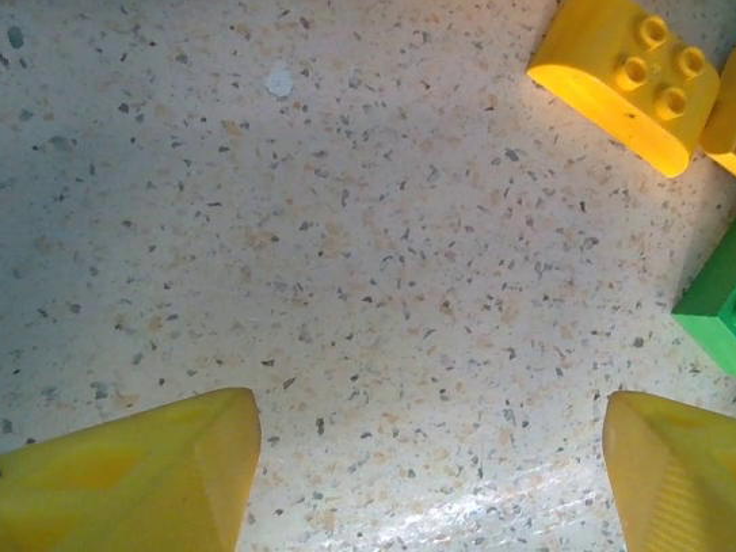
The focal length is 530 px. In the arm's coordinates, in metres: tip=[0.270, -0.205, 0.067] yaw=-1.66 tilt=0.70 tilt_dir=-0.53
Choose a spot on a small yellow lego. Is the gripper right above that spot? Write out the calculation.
Small yellow lego: pixel (610, 57)
Spot straight below the gripper: (364, 378)
Offset right in the image: about 0.069 m
Offset up in the image: about 0.094 m
Image right, in the arm's axes = (cos(yaw), sin(yaw)) = (cos(-1.66), sin(-1.66)) = (-0.089, -0.996)
Image up, in the arm's axes = (-sin(yaw), cos(yaw)) = (0.996, -0.089)
Move = offset right * image right + offset up * image up = 0.069 * (-0.089, -0.996) + 0.094 * (0.996, -0.089) = (0.087, -0.077) m
New position = tip + move = (0.270, -0.205) + (0.087, -0.077) = (0.357, -0.282) m
Length of the move = sqrt(0.087^2 + (-0.077)^2) = 0.116 m
Lined up (within 0.02 m)? 0.116 >= 0.02, so no
